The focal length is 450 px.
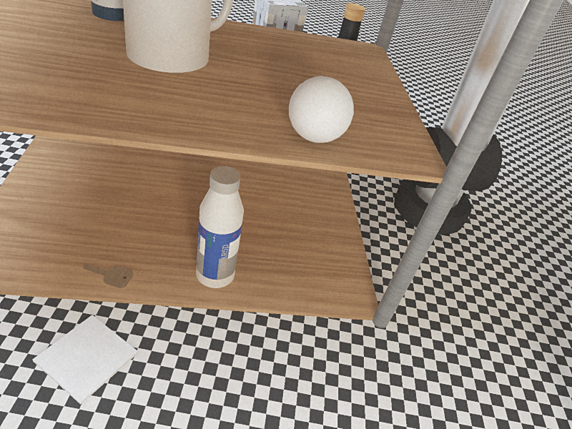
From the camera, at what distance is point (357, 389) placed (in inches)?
18.34

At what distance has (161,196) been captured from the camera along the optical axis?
2.061 ft

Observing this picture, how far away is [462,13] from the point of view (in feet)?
5.57

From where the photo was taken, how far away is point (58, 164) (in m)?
0.64

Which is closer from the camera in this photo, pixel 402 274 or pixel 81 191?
pixel 402 274

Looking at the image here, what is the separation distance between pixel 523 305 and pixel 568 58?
1.27m

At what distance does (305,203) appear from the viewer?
2.207ft

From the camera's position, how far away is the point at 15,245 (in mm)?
522

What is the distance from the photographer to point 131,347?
454 mm

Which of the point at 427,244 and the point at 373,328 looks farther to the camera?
the point at 373,328

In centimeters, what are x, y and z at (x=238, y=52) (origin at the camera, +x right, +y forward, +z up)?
(-5.6, 52.9, 19.1)

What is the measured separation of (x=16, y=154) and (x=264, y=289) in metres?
0.42

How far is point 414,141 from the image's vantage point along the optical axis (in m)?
0.44

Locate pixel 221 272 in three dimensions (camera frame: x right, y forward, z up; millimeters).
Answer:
(-73, 509, -65)

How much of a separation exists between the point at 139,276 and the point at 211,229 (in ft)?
0.40

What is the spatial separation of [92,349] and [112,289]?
2.97 inches

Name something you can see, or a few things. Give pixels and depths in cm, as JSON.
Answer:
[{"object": "key", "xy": [113, 275], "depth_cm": 51.0}, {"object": "bottle", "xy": [219, 229], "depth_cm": 46.4}, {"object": "tile", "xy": [85, 358], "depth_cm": 43.7}, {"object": "ball", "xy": [321, 109], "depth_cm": 36.7}]
